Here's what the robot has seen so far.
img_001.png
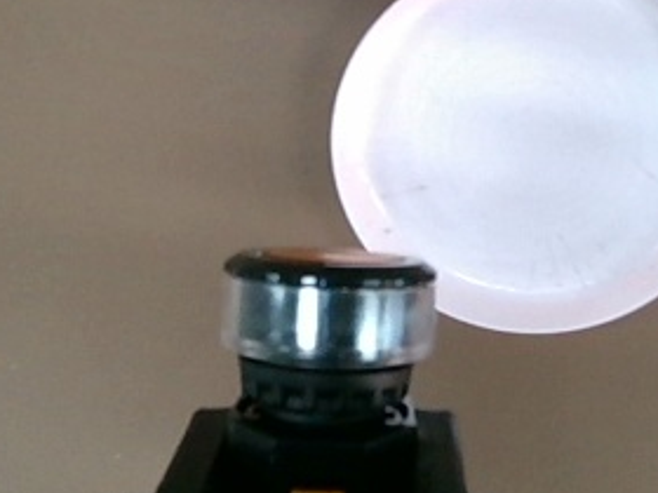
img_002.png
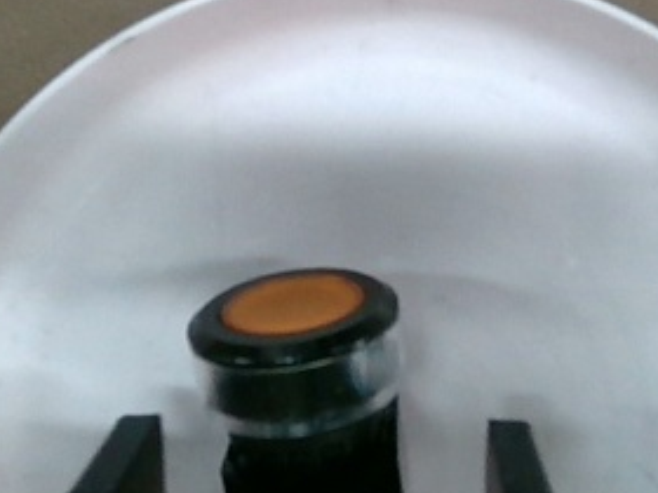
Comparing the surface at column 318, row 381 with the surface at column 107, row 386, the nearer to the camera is the surface at column 318, row 381.
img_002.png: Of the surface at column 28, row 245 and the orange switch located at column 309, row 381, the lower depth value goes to the orange switch located at column 309, row 381.
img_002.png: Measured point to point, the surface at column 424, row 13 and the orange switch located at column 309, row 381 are 6.5 cm apart.
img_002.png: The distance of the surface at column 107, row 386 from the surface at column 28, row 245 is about 3.1 cm.
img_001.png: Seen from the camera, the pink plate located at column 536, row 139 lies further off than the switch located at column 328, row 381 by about 27.5 cm.
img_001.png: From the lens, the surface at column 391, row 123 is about 42.5 cm away.
